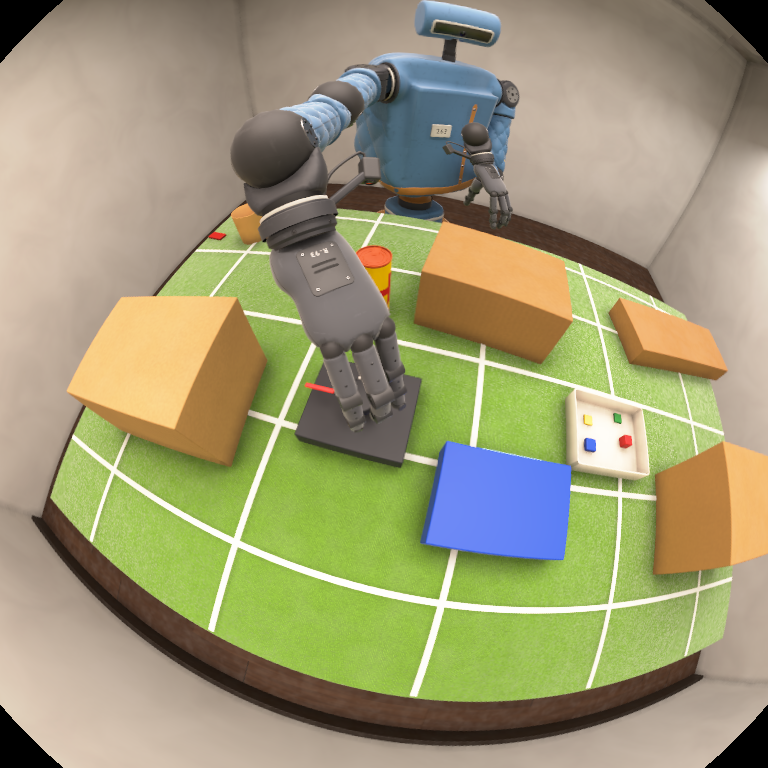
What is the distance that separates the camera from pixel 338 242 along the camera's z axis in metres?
0.218

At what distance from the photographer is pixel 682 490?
319 mm

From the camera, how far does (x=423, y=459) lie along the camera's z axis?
1.411 ft

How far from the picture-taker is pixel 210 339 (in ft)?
1.102

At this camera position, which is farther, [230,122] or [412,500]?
[230,122]

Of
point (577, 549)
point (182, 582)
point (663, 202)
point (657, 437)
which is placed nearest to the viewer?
point (182, 582)

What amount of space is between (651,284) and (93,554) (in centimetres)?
445.7

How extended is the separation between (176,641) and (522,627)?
132.7 centimetres

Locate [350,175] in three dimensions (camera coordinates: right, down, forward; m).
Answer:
(-0.305, -1.901, 2.284)

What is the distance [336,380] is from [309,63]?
281.4cm

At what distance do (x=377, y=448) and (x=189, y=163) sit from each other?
96.54 inches

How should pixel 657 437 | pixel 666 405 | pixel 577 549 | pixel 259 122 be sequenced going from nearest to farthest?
pixel 259 122 < pixel 577 549 < pixel 657 437 < pixel 666 405

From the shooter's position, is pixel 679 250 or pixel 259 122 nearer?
pixel 259 122

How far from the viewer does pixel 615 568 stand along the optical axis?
32.8 centimetres

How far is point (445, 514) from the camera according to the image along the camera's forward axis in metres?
0.347

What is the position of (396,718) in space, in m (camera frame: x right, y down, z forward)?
(0.046, 1.242, 0.617)

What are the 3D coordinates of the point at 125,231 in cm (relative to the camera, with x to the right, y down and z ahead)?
(-160.6, -94.7, 120.9)

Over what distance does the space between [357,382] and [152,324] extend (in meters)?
0.327

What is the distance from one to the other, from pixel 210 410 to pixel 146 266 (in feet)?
6.493

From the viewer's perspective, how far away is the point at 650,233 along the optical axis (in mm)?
1760

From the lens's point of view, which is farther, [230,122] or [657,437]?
[230,122]

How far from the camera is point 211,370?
0.341 meters

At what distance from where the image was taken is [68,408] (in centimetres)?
107.9
